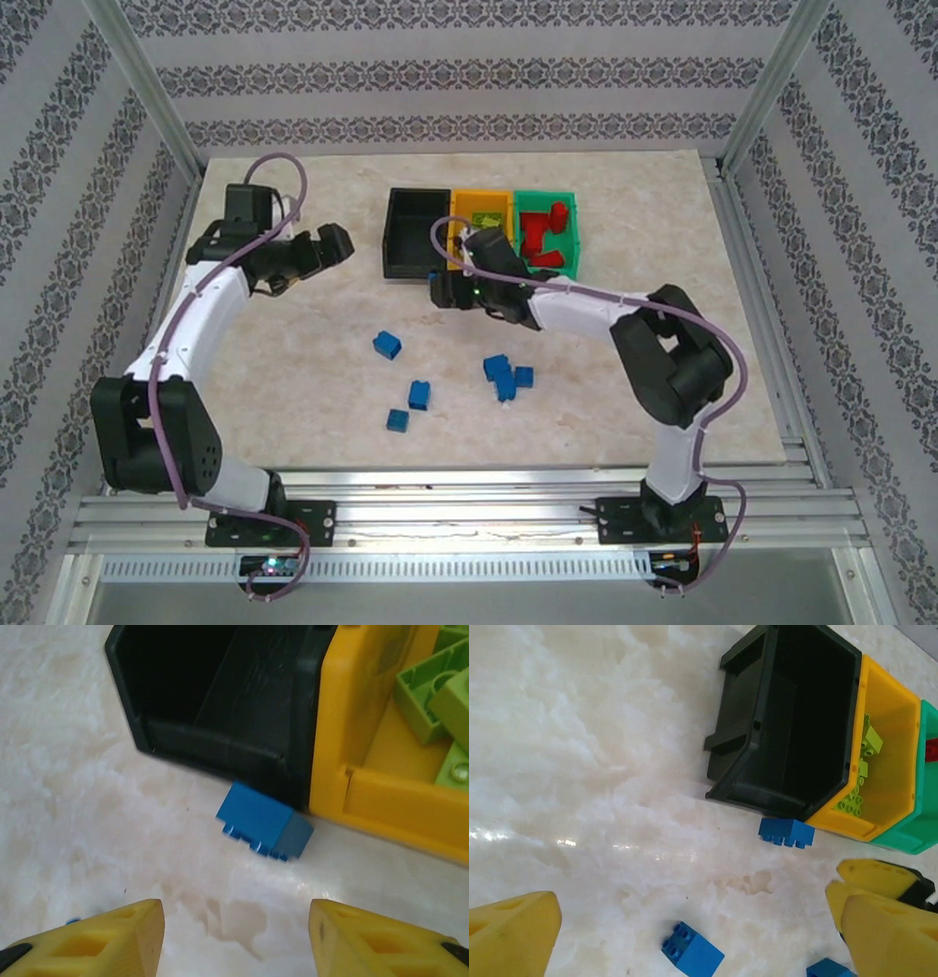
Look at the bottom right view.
Query: How far is it, along the gripper's heading, from the fingertips to the black bin near (791, 720)? Give it in mm. Return JSON.
Result: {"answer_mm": 286}
Query: Could you work out how far sideways the hand has to go to line up with the black bin near (791, 720)? Give it in mm. Return JSON. Positive means right.
Result: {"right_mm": 109}
